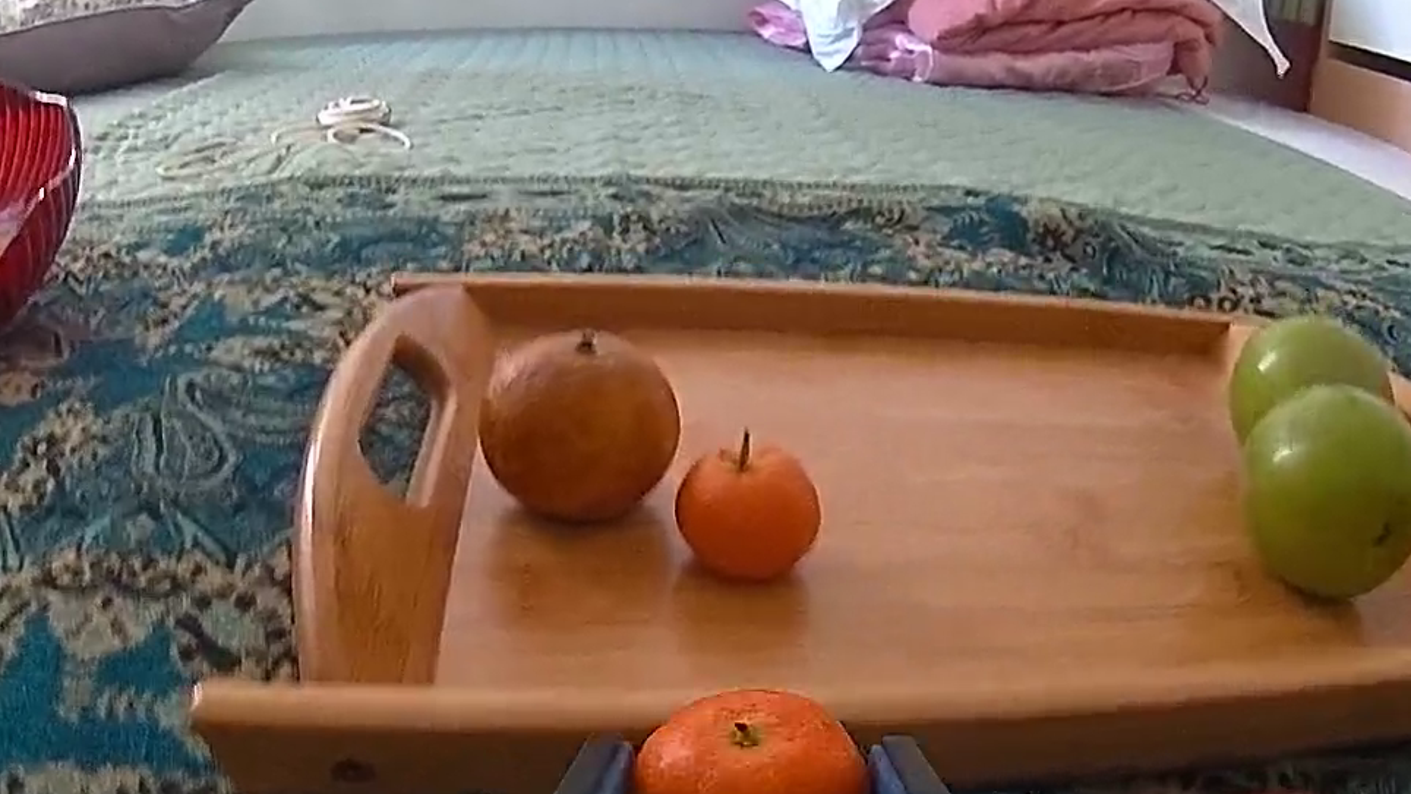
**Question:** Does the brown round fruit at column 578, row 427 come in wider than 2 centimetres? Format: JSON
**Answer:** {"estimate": true}

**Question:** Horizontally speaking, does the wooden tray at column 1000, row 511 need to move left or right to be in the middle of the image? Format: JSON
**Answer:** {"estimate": "left"}

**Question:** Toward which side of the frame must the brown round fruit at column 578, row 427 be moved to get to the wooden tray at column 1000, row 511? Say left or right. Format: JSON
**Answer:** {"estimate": "right"}

